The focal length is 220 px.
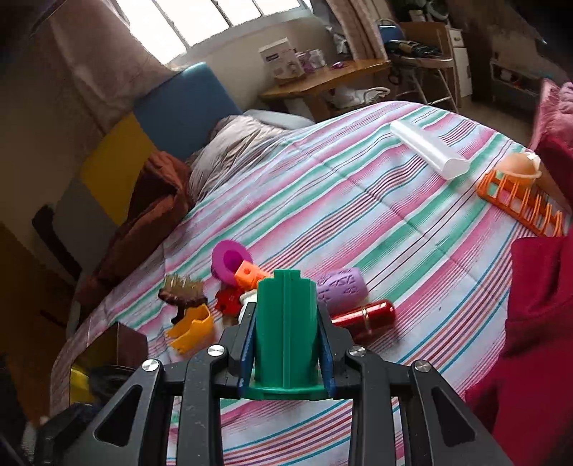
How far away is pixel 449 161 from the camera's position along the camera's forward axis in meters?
0.188

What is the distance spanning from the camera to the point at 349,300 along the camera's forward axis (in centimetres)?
16.9

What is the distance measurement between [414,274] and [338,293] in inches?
2.97

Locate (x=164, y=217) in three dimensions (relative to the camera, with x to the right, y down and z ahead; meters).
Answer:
(-0.227, -0.063, 0.366)

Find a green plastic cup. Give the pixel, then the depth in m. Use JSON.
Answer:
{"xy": [287, 326], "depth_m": 0.090}

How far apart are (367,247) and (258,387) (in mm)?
176

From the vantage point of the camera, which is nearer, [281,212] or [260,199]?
[281,212]

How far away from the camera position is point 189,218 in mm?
410

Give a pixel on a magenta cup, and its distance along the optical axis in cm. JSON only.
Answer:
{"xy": [229, 264], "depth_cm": 24.9}

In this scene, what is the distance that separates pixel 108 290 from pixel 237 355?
1.804 feet

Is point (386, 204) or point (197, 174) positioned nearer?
point (386, 204)

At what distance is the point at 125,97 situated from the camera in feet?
1.890

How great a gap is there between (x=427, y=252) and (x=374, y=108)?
1.273 feet

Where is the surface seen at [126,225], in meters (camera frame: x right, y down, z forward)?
(-0.459, -0.074, 0.517)

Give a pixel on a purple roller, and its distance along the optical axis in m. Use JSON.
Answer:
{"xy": [340, 289], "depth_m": 0.174}

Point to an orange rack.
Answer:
(523, 201)

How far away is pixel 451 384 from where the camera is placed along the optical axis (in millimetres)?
106

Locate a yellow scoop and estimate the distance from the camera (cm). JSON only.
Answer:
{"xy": [192, 328], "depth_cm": 21.7}

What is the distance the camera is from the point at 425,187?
0.224m

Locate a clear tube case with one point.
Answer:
[426,149]

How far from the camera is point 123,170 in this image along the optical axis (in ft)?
2.267

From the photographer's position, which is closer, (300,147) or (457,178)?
(457,178)

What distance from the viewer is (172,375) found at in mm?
66
